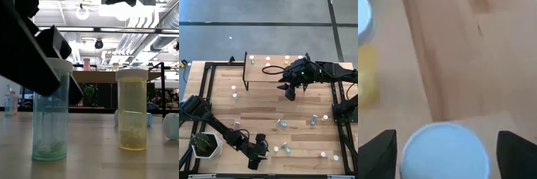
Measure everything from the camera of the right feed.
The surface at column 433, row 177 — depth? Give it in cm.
8 cm
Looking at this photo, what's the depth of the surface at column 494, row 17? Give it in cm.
20 cm
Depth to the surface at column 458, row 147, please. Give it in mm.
86 mm
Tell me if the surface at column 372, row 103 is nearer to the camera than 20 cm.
yes
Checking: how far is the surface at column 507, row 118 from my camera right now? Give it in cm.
16 cm
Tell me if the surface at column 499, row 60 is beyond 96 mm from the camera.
yes
